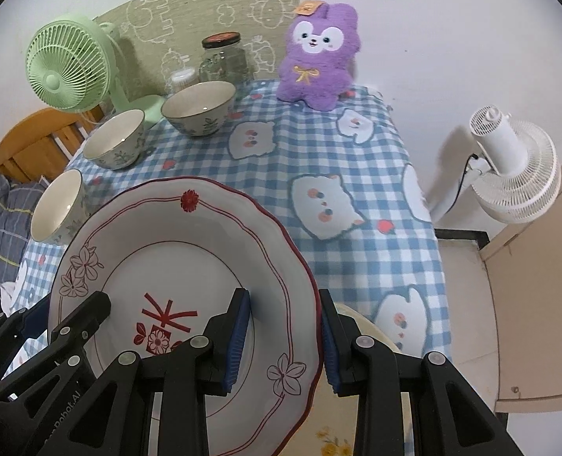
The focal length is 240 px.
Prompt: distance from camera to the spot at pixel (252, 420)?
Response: 3.6 inches.

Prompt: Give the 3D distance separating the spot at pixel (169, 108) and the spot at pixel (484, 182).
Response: 27.8 inches.

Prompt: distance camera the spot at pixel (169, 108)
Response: 13.5 inches.

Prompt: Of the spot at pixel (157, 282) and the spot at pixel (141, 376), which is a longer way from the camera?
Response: The spot at pixel (157, 282).

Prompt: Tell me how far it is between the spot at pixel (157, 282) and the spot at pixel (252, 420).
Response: 3.9 inches.

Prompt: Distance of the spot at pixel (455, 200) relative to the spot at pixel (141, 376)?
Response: 28.0 inches.

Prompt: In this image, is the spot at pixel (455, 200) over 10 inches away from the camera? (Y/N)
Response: Y.

